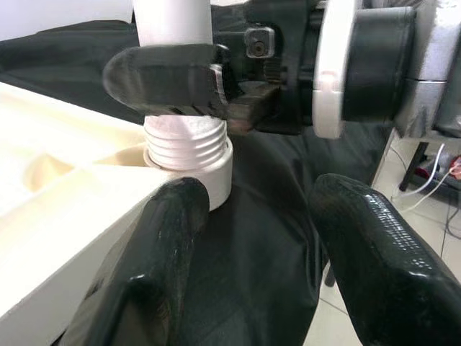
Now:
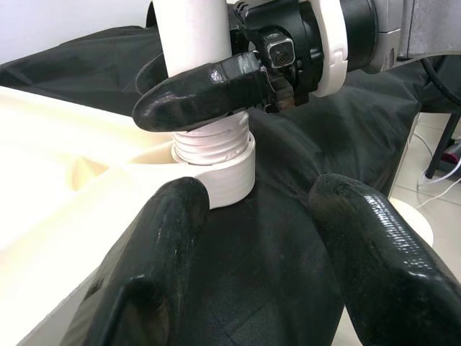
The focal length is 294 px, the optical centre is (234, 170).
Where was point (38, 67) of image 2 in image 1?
[11, 54]
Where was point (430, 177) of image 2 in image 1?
[403, 190]
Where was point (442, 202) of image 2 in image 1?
[413, 215]
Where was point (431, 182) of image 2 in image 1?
[405, 195]
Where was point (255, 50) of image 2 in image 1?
moved
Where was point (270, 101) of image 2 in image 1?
moved
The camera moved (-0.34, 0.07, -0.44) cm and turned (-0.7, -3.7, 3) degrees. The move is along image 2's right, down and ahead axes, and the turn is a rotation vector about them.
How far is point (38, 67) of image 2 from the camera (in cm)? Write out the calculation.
In image 1: (11, 54)
Lens distortion: small
Without the rotation = (11, 54) rotated by (0.7, 3.7, -3) degrees = (33, 66)
Parallax in x = 33 - 38 = -5 px, too small to triangulate
Depth by eye ≈ 40.4 cm
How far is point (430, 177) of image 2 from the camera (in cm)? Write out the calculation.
In image 1: (403, 190)
Lens distortion: small
Without the rotation = (403, 190) rotated by (0.7, 3.7, -3) degrees = (430, 177)
Parallax in x = 430 - 430 = 0 px, too small to triangulate
Depth by eye ≈ 99.4 cm
